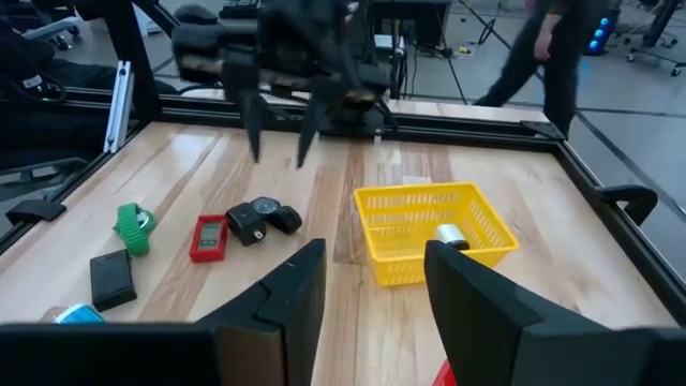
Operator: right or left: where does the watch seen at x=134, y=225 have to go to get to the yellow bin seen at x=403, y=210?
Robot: Right
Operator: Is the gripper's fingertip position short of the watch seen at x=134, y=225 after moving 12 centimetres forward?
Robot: Yes
